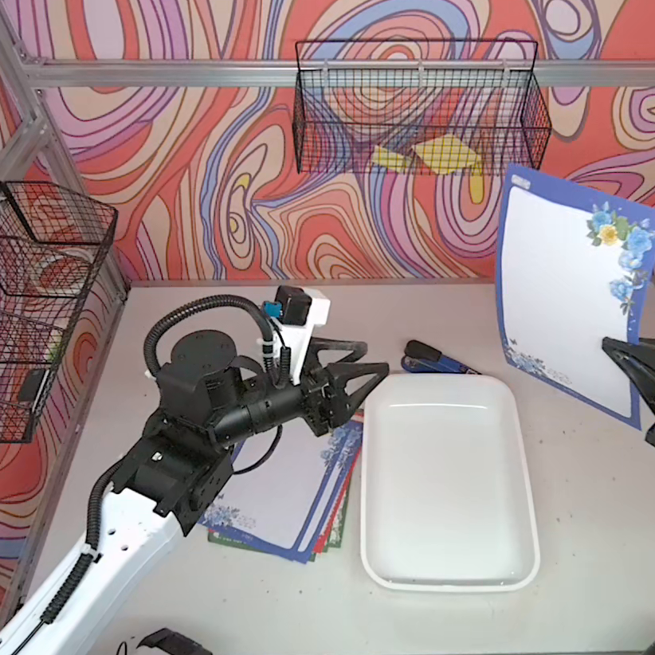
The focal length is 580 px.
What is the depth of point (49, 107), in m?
0.959
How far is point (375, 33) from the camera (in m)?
0.895
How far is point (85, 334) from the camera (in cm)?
114.7
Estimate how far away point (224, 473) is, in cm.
54.5
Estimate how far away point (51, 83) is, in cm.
92.0
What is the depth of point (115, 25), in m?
0.872
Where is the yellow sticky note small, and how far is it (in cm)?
(397, 163), 85.1 cm
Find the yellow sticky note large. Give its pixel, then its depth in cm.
(445, 154), 92.5 cm
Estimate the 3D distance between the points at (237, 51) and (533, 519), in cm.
83.5
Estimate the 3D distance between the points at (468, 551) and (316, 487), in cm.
25.3
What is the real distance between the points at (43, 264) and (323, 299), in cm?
54.5
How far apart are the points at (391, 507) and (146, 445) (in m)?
0.461
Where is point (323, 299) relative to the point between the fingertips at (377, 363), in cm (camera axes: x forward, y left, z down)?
-7.9, 5.3, -6.7
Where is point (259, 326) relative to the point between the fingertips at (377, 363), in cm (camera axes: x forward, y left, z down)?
-10.7, 11.0, -3.9
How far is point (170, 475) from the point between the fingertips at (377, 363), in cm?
24.7
